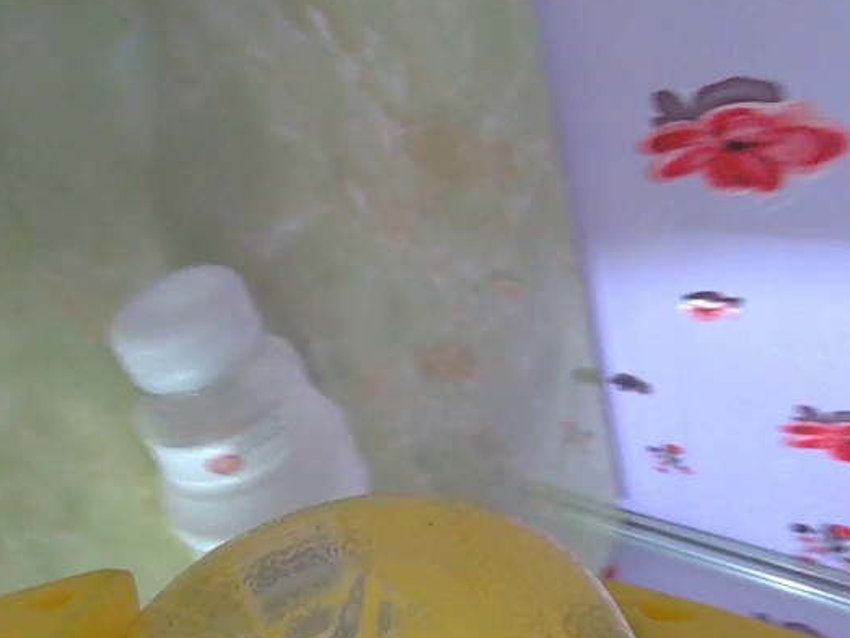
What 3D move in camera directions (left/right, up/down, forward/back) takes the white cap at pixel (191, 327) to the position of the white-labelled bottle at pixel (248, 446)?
right by 1.4 centimetres, down by 3.3 centimetres, forward by 1.2 centimetres
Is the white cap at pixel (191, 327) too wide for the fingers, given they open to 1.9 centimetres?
yes
